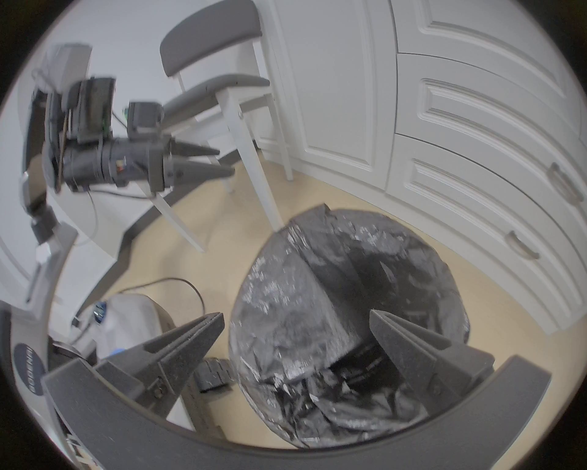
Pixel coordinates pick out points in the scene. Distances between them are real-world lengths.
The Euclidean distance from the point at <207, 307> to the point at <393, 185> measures sixty-five centimetres.
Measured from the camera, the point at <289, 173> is seventy-one centimetres away.
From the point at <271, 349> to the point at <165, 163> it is twenty centimetres.
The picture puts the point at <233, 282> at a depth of forty-five centimetres.
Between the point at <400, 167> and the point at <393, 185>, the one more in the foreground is the point at <400, 167>.
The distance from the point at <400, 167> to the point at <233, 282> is fifty-seven centimetres.
